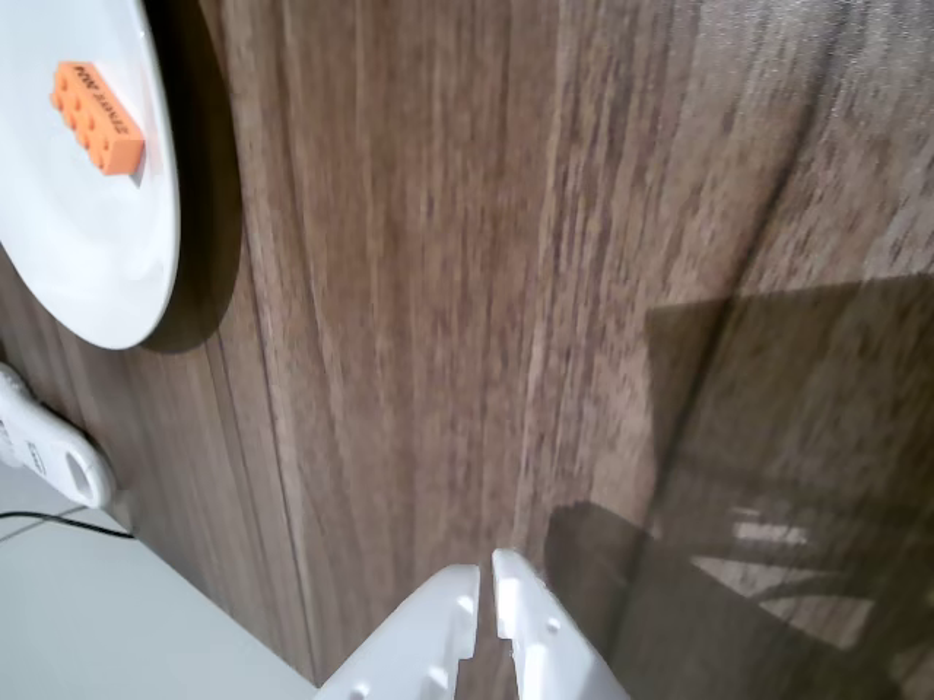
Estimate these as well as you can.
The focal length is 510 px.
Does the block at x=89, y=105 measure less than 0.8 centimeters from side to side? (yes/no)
No.

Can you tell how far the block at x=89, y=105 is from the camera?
~16.9 centimeters.

